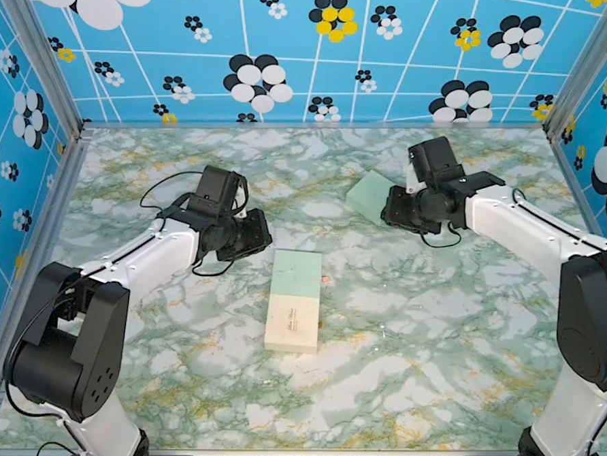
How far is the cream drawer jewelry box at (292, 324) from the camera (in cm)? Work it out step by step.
Real span: about 9.5 cm
Endpoints: (289, 352), (295, 296)
Span in the image = sqrt((295 - 289)^2 + (352 - 296)^2) = 56 px
Focal length: about 500 px
Distance = focal length * real span / span in the image = 500 * 9.5 / 56 = 84.8 cm
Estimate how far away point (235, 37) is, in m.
1.083
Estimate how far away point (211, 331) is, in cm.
90.9
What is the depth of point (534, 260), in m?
0.577
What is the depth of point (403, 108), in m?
1.235
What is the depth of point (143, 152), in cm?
117.6
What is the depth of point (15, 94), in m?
1.022
